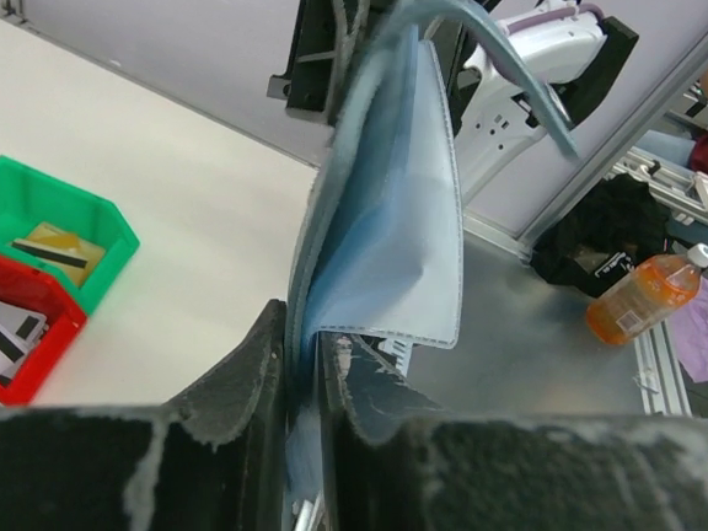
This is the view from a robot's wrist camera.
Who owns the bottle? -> I can't tell from the photo who owns it.
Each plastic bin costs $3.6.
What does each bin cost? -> $3.6 each
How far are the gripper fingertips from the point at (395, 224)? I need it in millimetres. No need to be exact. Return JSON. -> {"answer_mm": 40}
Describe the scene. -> Two dark gripper fingers pinch a soft, pale blue item with stitched edges above a light work surface. Green and red bins sit on the left, and a white robot arm is mounted near the top. On the right, a bottle of orange liquid lies near a black bag or cloth.
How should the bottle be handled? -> Grip it gently around the body and keep its cap closed so it doesn't get crushed or spill.
